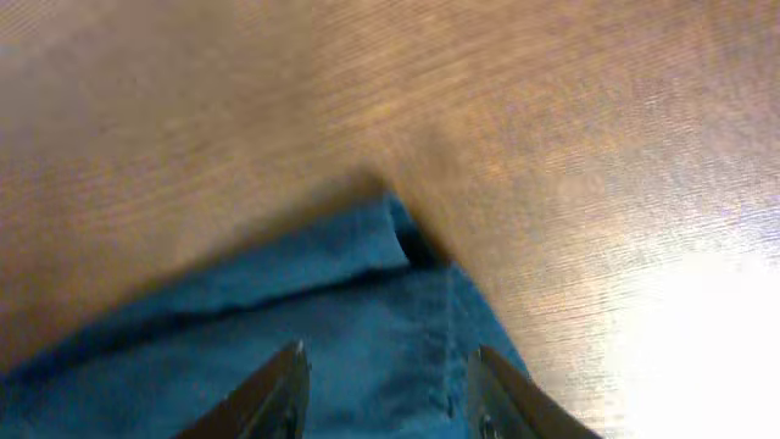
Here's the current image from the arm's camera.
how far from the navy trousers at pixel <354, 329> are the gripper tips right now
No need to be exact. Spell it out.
ninety-two millimetres

